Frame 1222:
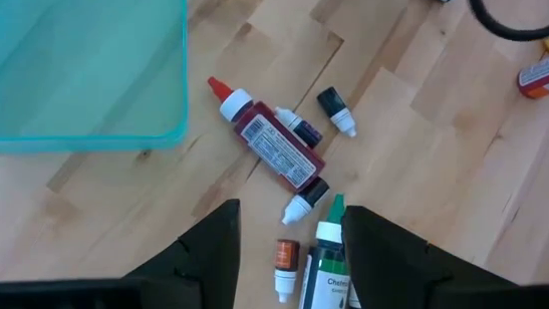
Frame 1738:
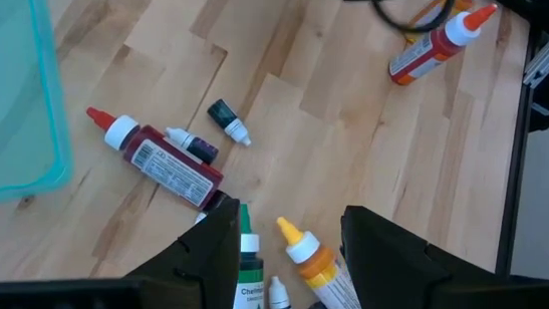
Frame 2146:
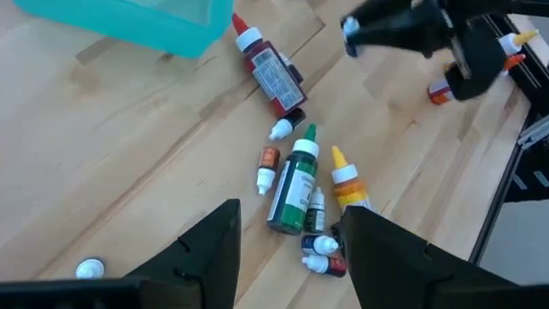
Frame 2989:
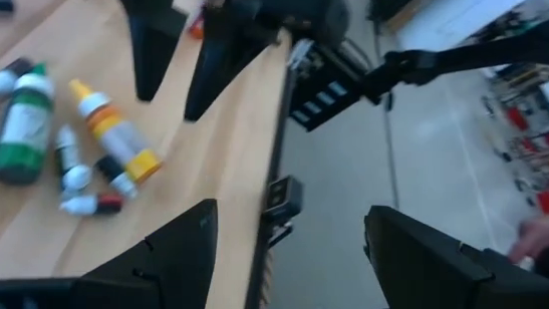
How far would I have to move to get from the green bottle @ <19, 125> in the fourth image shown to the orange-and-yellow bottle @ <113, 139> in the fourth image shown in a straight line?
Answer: 7.4cm
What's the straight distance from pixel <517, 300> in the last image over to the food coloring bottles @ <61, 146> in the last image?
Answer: 32.7cm
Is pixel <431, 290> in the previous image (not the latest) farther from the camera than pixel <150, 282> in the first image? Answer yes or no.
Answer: yes
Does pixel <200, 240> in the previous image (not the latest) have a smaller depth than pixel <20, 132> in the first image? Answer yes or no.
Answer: yes
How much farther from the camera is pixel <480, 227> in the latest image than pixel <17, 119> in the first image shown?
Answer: 276.6cm
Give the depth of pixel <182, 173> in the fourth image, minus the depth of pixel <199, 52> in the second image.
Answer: 5.7cm
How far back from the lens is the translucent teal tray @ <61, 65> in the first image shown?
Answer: 27.6cm
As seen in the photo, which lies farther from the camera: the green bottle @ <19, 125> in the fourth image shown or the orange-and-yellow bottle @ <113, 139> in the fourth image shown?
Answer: the orange-and-yellow bottle
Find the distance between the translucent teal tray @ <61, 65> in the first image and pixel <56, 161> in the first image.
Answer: 8.4cm
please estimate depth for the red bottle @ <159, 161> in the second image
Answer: 24.9cm
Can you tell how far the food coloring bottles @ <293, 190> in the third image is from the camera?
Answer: 31.6cm
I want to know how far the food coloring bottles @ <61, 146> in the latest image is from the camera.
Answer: 28.3cm
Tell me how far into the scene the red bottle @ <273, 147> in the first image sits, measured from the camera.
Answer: 25.8cm
